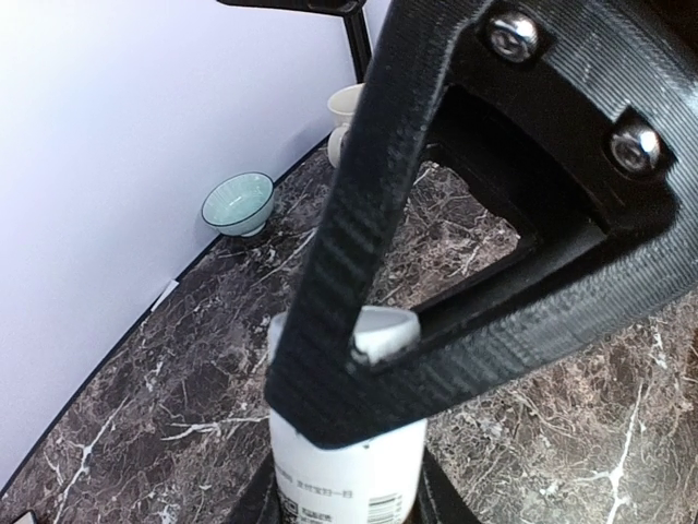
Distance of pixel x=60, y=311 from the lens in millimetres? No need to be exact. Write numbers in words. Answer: four hundred five millimetres
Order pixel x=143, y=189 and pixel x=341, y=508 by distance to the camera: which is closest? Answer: pixel x=341, y=508
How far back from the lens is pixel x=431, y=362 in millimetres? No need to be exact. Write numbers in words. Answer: forty-seven millimetres
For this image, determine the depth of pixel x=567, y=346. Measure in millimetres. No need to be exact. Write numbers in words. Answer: forty-two millimetres
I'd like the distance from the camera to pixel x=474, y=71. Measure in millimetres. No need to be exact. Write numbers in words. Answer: forty-six millimetres
